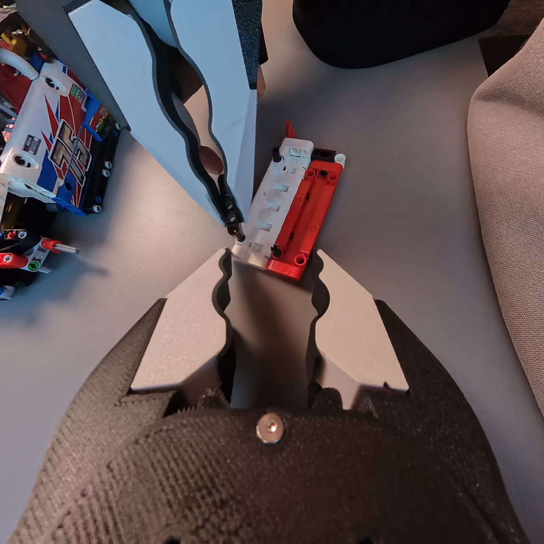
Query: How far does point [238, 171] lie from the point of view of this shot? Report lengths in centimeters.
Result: Around 11.9 cm.
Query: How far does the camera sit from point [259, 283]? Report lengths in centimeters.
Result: Around 15.2 cm.
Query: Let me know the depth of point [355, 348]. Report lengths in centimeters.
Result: Around 7.3 cm.
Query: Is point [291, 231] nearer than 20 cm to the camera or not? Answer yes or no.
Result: Yes.
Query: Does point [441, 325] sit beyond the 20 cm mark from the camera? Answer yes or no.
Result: No.
